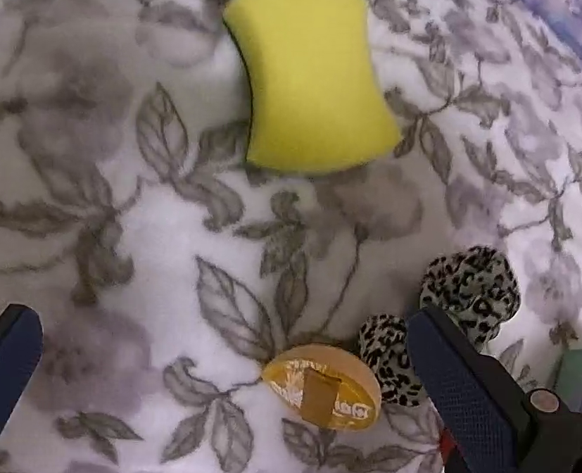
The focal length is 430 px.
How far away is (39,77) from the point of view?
187 millimetres

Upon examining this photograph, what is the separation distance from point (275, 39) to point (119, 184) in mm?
101

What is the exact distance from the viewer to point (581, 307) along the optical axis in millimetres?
270

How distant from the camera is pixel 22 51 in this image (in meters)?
0.186

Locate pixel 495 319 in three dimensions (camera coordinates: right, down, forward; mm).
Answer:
(94, 39, 180)

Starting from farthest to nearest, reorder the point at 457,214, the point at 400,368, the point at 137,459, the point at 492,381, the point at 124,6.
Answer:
1. the point at 457,214
2. the point at 124,6
3. the point at 400,368
4. the point at 137,459
5. the point at 492,381

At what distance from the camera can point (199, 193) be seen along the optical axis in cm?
20.3

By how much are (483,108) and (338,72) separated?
12.9cm

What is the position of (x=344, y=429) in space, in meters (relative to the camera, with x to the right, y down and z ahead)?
(0.026, 0.086, 0.180)

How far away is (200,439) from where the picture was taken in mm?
178

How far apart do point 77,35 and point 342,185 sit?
0.552 ft

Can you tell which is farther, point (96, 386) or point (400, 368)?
point (400, 368)

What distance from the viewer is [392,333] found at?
0.197 meters

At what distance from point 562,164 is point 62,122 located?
1.115 ft

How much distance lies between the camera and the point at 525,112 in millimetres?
277

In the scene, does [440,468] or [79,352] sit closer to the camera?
[79,352]

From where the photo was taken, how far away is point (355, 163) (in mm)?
212
